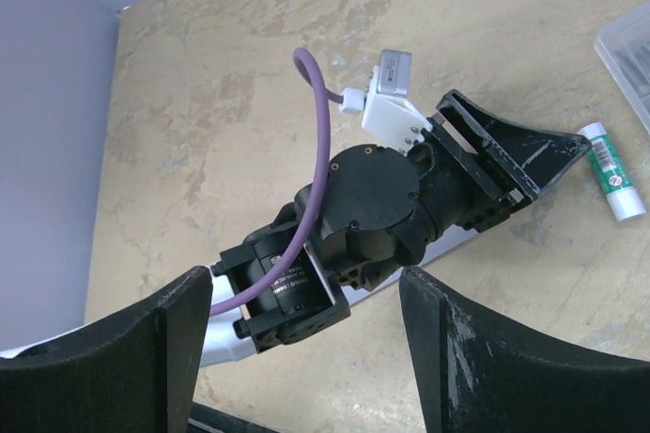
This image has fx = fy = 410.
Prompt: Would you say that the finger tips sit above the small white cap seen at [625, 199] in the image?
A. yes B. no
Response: B

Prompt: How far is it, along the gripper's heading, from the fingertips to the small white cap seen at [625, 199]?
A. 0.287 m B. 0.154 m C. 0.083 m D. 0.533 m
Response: B

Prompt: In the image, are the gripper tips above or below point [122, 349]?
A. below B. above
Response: B

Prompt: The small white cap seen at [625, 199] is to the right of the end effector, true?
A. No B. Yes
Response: B

